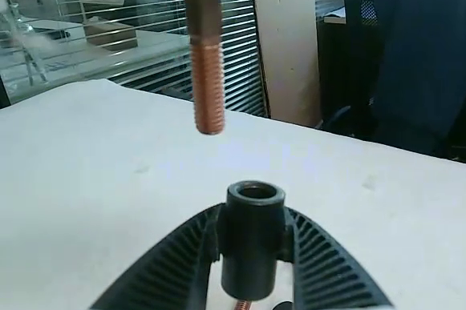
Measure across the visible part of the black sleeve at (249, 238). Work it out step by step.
True span ~ 4.3 cm
Endpoints: (244, 301), (255, 180)
Span in the image = sqrt((255 - 244)**2 + (301 - 180)**2) = 121 px
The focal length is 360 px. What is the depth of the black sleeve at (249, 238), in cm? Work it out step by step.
Depth = focal length * true span / span in the image = 360 * 4.3 / 121 = 12.8 cm
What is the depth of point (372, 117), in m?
0.570
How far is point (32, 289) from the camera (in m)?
0.268
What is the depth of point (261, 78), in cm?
147.2
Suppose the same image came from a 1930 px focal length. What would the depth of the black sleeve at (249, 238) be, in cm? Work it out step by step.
Depth = focal length * true span / span in the image = 1930 * 4.3 / 121 = 68.6 cm
